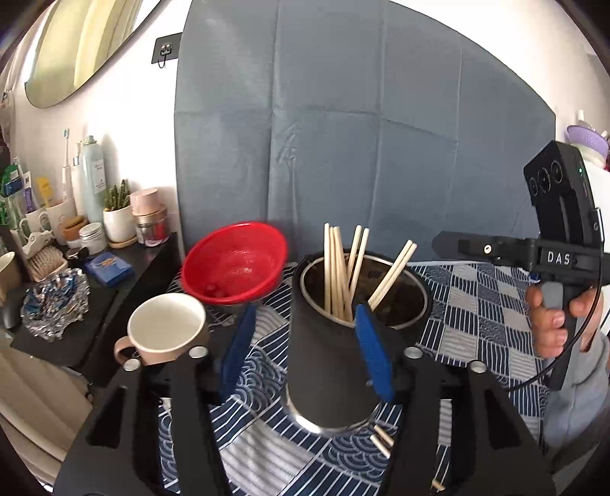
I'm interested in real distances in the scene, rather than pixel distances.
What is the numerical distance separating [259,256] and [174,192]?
8.26 inches

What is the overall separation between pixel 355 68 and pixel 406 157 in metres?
0.201

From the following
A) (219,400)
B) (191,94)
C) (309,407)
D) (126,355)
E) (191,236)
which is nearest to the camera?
(219,400)

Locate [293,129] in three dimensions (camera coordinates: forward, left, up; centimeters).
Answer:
(37.1, 1.9, 20.5)

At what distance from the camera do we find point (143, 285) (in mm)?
292

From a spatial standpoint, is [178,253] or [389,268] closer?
[389,268]

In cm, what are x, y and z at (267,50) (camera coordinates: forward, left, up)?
(29.6, 6.4, 34.4)

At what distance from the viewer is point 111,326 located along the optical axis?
0.200m

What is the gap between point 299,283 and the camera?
161mm

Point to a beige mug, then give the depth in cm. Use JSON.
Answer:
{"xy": [167, 328], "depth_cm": 25.1}

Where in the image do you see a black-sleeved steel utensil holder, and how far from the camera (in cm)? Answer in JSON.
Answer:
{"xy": [335, 366], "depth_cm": 13.9}

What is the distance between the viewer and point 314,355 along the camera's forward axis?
146mm

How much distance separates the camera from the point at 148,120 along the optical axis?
322 millimetres

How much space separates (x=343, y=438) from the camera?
181 millimetres

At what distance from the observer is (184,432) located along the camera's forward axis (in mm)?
39

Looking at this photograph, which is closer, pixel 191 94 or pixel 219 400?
pixel 219 400

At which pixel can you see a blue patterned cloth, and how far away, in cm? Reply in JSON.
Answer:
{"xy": [476, 312], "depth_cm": 37.1}

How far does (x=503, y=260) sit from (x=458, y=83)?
0.489 meters

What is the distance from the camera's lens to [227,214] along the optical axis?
0.429 meters

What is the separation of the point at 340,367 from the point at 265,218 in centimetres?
34.6
